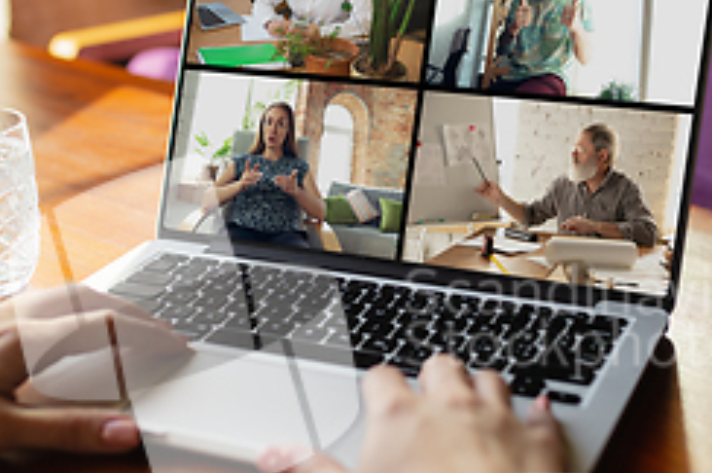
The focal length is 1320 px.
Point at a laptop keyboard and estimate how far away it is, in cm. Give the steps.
Pixel: (374, 319)
Edges: (112, 290), (608, 354)
Apparent size = √((608 − 112)² + (354 − 290)²) = 500 px
Actual size ≈ 26.2 cm
Distance from the camera = focal length × actual size / apparent size = 1320 × 26.2 / 500 = 69.2 cm
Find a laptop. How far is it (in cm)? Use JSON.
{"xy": [418, 182], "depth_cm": 74.6}
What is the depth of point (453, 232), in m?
0.74
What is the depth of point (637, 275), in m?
0.72
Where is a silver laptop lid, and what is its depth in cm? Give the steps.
Pixel: (445, 91)
Edges: (182, 86), (701, 91)
Apparent size = √((701 − 182)² + (91 − 86)²) = 519 px
Actual size ≈ 29.3 cm
Distance from the camera = focal length × actual size / apparent size = 1320 × 29.3 / 519 = 74.5 cm
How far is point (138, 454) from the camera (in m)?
0.61
